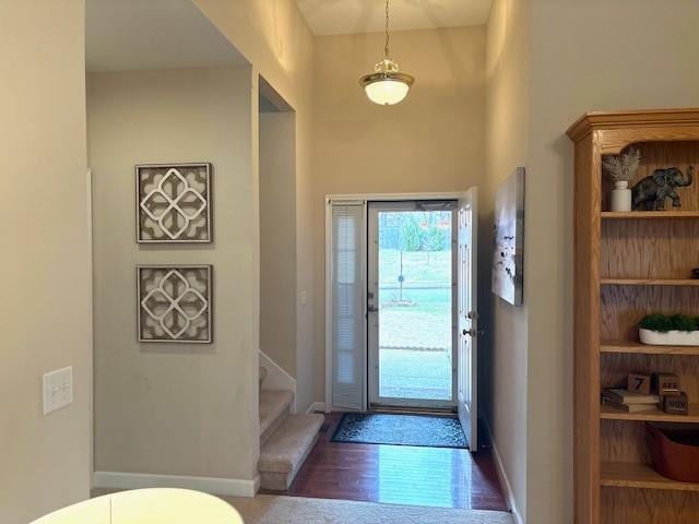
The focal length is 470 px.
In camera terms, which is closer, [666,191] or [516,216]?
[666,191]

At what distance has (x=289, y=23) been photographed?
3.72 m

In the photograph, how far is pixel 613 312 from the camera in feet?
7.45

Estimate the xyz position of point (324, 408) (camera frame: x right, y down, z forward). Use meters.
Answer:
(-0.24, 1.43, 4.55)

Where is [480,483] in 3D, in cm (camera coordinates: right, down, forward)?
(88, 149, 313)

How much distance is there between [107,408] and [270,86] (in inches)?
94.9

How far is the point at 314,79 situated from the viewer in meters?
4.52

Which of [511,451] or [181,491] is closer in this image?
[181,491]

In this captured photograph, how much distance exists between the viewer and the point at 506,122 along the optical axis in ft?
10.2

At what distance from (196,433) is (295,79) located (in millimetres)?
2822

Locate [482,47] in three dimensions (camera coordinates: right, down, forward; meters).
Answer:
(1.22, -1.97, 4.28)

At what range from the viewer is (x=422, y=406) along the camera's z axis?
4.57 metres

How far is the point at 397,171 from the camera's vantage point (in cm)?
445

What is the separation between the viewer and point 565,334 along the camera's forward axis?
2.33 meters

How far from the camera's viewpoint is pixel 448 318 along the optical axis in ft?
14.9

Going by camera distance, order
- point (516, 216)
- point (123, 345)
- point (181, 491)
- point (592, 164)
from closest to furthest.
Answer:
point (181, 491)
point (592, 164)
point (516, 216)
point (123, 345)

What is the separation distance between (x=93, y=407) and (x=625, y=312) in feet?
10.4

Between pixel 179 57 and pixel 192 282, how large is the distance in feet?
4.43

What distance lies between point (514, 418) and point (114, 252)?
2.69 meters

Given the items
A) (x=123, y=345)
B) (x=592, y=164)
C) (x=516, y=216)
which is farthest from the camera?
(x=123, y=345)

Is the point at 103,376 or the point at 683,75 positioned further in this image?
the point at 103,376

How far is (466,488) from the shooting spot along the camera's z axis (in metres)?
3.06

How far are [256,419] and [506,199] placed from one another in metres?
2.10
